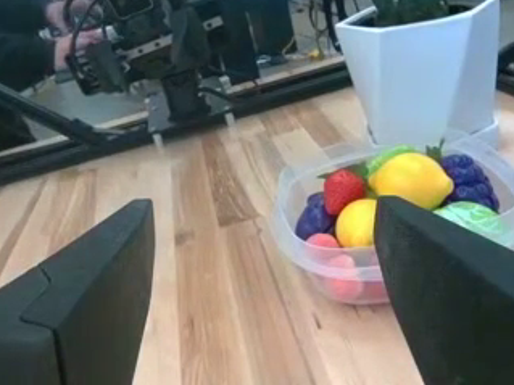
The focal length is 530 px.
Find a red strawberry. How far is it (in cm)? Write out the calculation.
Pixel: (345, 186)
Endpoints: (325, 200), (360, 177)
Apparent size = sqrt((360 - 325)^2 + (200 - 177)^2) = 42 px
Physical size: about 3.1 cm
Depth = focal length * physical size / apparent size = 530 * 3.1 / 42 = 39.1 cm
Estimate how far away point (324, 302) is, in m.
0.36
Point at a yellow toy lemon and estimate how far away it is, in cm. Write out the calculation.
Pixel: (413, 179)
Endpoints: (389, 160), (435, 206)
Apparent size = sqrt((435 - 389)^2 + (206 - 160)^2) = 65 px
Physical size: about 4.4 cm
Depth = focal length * physical size / apparent size = 530 * 4.4 / 65 = 35.9 cm
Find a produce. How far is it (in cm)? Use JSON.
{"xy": [474, 189], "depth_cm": 36.4}
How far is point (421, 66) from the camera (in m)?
0.45
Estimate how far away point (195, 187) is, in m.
0.58
